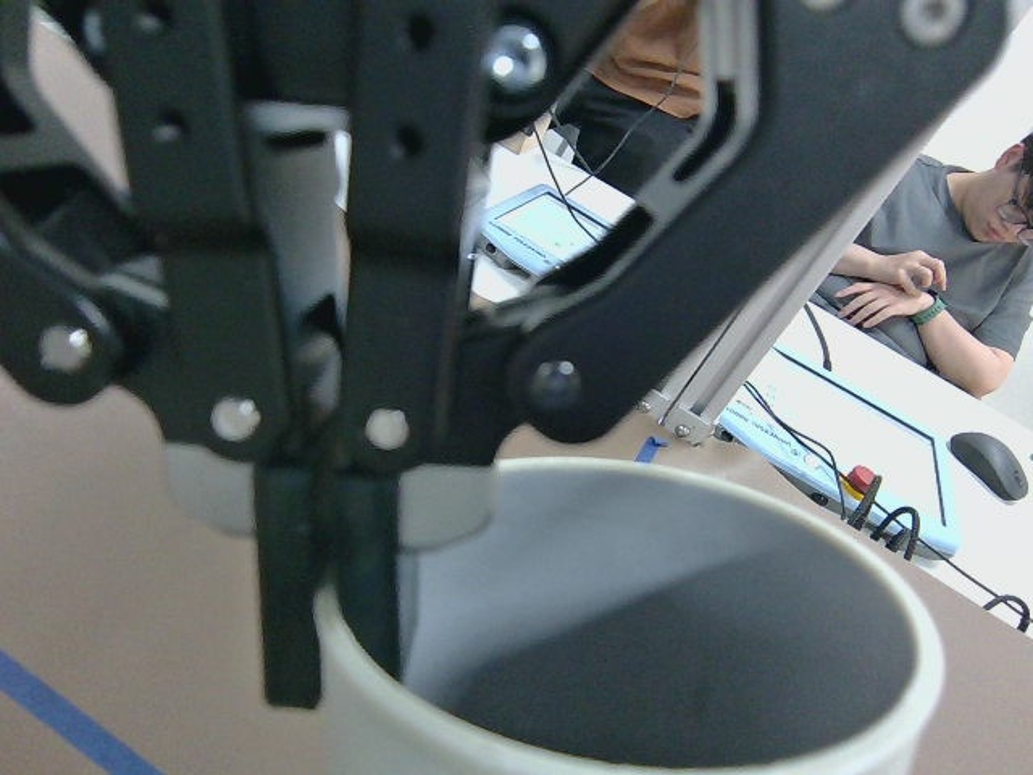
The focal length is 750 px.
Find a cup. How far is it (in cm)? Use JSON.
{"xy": [639, 617], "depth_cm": 15.1}
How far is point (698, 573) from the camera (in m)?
0.15
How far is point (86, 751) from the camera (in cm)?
26.0
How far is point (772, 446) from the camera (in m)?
0.75
